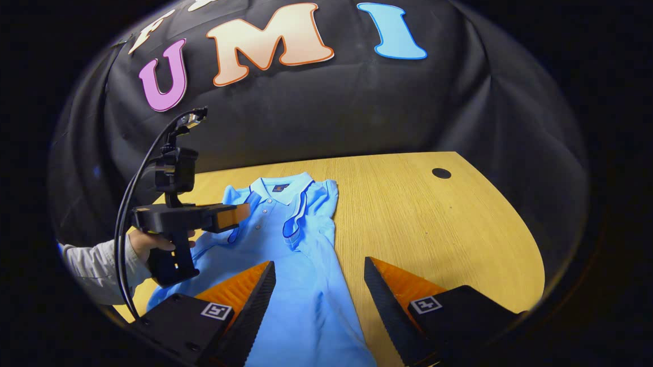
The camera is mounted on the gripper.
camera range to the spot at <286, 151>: 541 millimeters
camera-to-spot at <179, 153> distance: 170 millimeters
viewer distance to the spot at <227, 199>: 388 millimeters
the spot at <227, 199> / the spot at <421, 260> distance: 426 millimeters
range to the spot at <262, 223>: 332 millimeters
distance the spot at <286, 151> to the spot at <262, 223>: 290 millimeters
